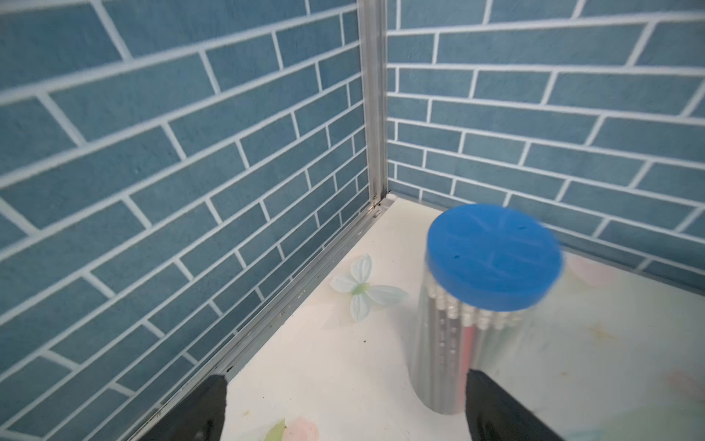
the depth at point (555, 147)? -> around 331 millimeters
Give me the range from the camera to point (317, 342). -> around 332 millimeters
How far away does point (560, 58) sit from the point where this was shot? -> around 281 millimeters
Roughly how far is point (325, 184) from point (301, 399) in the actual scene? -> around 317 millimeters
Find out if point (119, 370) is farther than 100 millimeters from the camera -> yep
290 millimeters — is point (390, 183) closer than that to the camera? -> nope
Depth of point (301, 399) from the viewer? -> around 287 millimeters
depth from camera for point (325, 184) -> around 459 millimeters
